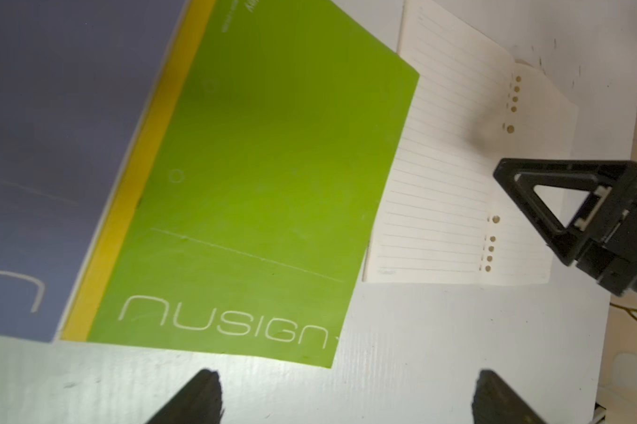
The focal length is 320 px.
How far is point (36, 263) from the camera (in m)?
0.137
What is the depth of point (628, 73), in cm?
47.8
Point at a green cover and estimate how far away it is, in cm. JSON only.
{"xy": [238, 266], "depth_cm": 18.5}
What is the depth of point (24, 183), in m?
0.132
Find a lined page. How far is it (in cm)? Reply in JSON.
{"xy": [441, 186], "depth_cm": 27.5}
